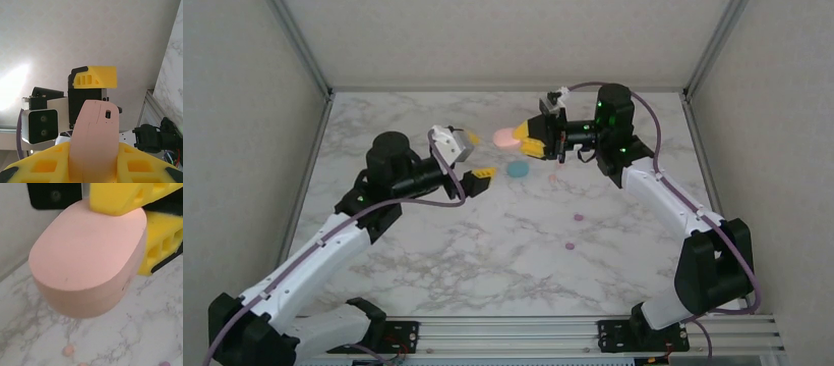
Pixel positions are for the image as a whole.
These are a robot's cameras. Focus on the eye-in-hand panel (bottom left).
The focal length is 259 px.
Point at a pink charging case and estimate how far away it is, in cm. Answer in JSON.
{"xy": [84, 264], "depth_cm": 9.3}
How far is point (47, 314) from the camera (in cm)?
56.6
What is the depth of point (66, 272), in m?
0.093
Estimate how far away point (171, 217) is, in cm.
15.2
